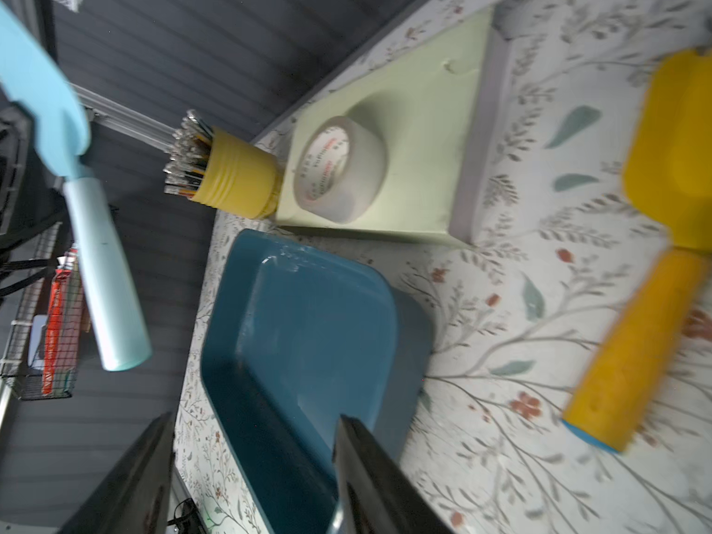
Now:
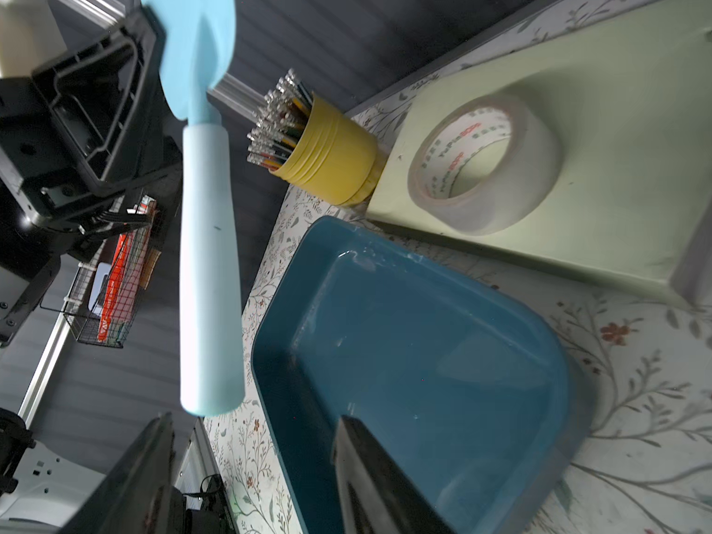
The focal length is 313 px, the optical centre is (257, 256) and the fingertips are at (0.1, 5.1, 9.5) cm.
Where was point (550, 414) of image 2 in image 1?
[390, 342]
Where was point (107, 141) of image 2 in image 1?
[0, 203]
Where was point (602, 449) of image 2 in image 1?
[441, 360]
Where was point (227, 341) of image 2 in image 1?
[127, 317]
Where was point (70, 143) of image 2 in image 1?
out of view
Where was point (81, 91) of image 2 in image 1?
out of view
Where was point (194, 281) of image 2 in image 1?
[93, 285]
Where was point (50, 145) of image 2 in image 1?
out of view
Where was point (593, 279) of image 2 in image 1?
[417, 239]
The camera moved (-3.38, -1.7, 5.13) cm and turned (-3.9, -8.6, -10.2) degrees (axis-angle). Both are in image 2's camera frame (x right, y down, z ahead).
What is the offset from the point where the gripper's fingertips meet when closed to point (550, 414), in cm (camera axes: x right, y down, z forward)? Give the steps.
Match in image 1: (390, 342)
Lens distortion: small
Without the rotation = (390, 342) rotated by (3.9, 8.6, 10.2) degrees = (429, 353)
Disparity in x = 429 - 550 = -121 px
Pixels from centre = 429 - 257 = 172 px
Depth = (focal length * move right - pixels from centre * move ahead) / disparity = (313 * (-3.38) - 172 * 5.13) / (-121) = (-1057.94 - 882.36) / (-121) = -1940.3 / (-121) = 16.0 cm
Right of the camera ≈ 15.0 cm
Down from the camera ≈ 7.5 cm
From the fingertips = (right, down, depth) - fingertips = (15.0, 7.5, 16.0) - (0.1, 5.1, 9.5) = (14.9, 2.4, 6.5) cm
Is that point where the fingertips would close? no
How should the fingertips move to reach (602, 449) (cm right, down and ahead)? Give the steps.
Match in image 1: (441, 360)
Lens distortion: small
Without the rotation = (441, 360) rotated by (3.9, 8.6, 10.2) degrees = (483, 384)
Disparity in x = 483 - 602 = -119 px
Pixels from centre = 483 - 257 = 226 px
Depth = (focal length * move right - pixels from centre * move ahead) / disparity = (313 * (-3.38) - 226 * 5.13) / (-119) = (-1057.94 - 1159.38) / (-119) = -2217.32 / (-119) = 18.6 cm
Right of the camera ≈ 20.5 cm
Down from the camera ≈ 10.7 cm
From the fingertips = (right, down, depth) - fingertips = (20.5, 10.7, 18.6) - (0.1, 5.1, 9.5) = (20.4, 5.6, 9.1) cm
Is that point where the fingertips would close? no
